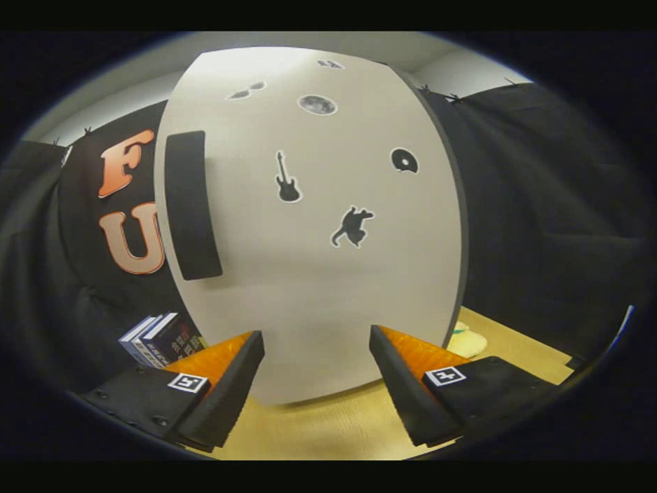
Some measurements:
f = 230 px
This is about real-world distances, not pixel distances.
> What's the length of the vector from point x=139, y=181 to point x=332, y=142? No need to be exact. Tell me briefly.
Looks like 33 in.
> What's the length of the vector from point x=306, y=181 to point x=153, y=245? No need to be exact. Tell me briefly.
Looks like 30 in.
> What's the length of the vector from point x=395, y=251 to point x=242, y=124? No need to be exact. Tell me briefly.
Looks like 10 in.
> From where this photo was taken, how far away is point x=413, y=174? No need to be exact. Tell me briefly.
Around 11 in.
